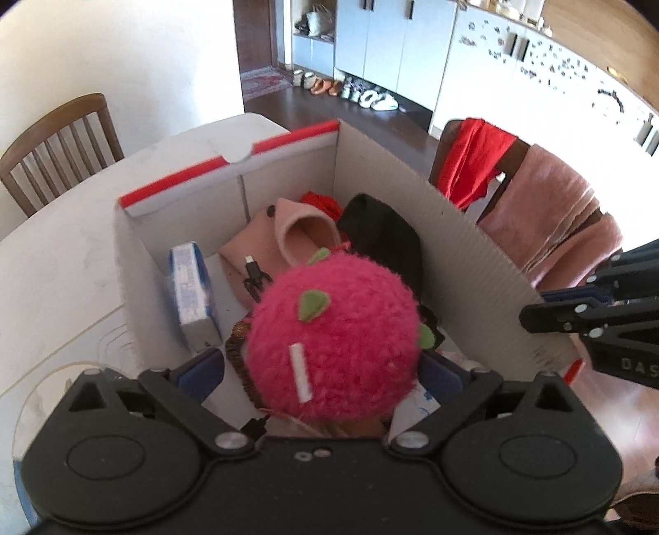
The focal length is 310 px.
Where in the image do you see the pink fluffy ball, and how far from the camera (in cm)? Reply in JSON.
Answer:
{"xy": [335, 341], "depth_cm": 12.5}

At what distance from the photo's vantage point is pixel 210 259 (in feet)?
0.94

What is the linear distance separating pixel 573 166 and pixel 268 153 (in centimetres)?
164.2

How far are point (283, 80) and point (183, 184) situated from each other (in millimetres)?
2627

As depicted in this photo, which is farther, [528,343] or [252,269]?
[252,269]

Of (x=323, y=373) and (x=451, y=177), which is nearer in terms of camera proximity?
(x=323, y=373)

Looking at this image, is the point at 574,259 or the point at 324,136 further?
the point at 574,259

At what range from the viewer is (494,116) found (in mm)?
1333

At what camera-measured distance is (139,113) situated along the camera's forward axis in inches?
33.22

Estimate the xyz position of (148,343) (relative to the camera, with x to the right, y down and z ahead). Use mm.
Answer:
(-97, 35, 146)

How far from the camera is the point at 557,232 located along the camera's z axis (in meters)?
0.40

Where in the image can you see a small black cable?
(254, 276)

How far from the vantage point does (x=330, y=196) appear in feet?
1.03

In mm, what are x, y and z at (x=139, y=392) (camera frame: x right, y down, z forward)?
(-56, 35, 77)

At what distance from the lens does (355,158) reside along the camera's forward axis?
258mm

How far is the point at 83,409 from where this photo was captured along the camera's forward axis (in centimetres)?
6.4

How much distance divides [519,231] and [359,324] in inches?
18.91

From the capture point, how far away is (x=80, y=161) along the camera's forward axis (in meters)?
0.74

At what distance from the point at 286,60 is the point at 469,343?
9.934ft
